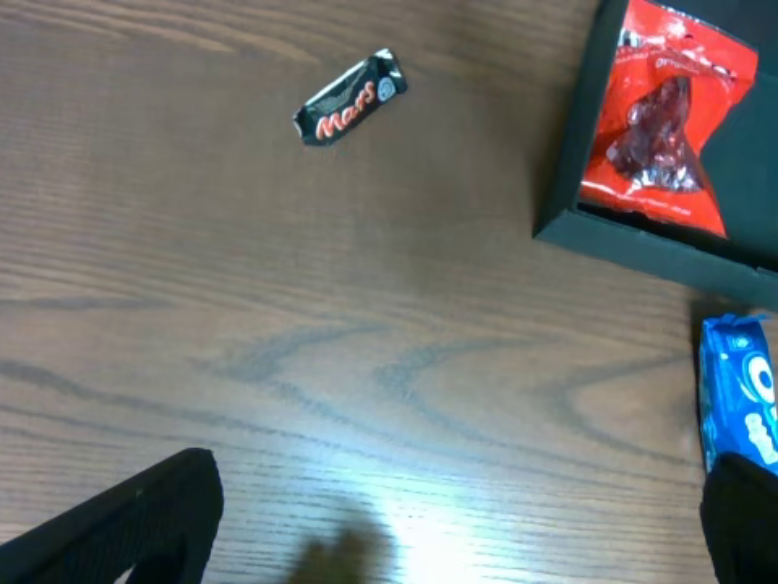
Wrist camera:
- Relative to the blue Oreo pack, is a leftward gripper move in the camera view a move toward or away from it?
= away from
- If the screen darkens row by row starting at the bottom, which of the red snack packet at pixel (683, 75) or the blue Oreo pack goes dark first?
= the blue Oreo pack
